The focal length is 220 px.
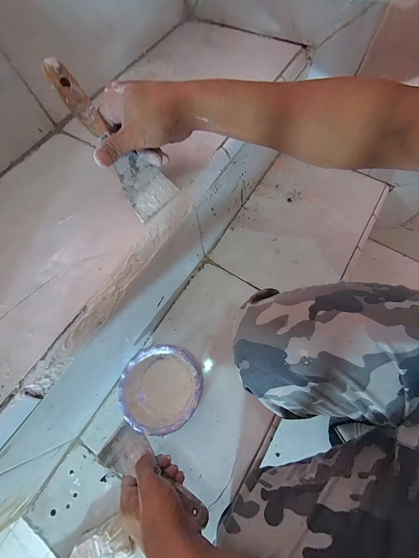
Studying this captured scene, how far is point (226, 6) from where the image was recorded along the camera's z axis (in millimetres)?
431

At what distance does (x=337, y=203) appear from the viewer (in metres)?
0.526

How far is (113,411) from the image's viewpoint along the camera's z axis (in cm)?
38.5

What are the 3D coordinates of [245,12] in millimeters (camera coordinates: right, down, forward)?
(69, -512, 422)

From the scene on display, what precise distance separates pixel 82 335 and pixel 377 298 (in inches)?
13.95

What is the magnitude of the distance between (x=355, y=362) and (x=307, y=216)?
0.379 meters

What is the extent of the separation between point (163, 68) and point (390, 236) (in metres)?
0.712

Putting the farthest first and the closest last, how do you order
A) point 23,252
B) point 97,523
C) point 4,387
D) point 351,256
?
1. point 351,256
2. point 97,523
3. point 23,252
4. point 4,387

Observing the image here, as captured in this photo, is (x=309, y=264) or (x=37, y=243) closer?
(x=37, y=243)

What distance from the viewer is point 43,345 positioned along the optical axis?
0.244 metres

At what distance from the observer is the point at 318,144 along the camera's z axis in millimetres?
263

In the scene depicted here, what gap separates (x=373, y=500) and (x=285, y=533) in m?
0.108

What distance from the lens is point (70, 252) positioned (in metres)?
0.288

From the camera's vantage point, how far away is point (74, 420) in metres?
0.341

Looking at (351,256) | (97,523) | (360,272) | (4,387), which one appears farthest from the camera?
(360,272)

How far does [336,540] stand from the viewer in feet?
0.790

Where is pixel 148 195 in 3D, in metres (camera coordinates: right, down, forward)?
(-0.081, -0.111, 0.292)

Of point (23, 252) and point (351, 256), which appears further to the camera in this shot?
point (351, 256)

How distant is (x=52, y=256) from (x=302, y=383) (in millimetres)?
338

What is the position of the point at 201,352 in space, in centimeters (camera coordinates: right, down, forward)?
(-1.5, 14.0, 41.8)

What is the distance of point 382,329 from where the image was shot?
0.747 feet

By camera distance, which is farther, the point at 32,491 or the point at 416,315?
the point at 32,491

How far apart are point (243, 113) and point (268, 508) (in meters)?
0.481
